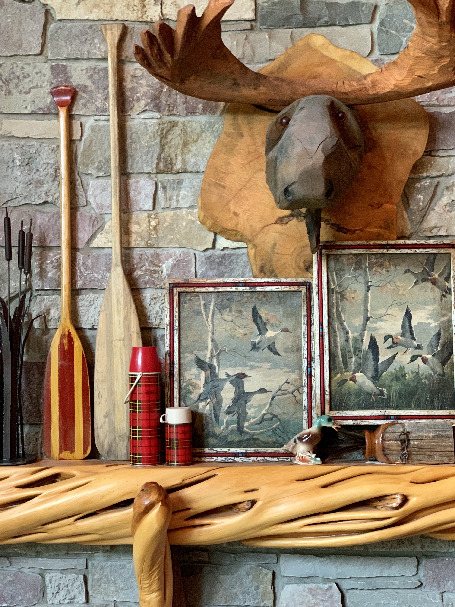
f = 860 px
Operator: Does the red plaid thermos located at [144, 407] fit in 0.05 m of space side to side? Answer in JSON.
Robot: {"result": false}
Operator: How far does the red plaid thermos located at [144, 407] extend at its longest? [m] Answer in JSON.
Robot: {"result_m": 0.36}
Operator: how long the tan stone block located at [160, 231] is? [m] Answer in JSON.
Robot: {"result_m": 0.37}
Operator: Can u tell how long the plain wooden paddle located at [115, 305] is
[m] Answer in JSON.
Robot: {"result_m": 1.37}
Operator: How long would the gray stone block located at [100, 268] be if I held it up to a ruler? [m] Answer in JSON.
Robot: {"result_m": 0.52}
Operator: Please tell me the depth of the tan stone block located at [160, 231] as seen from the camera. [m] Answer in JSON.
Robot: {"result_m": 2.78}
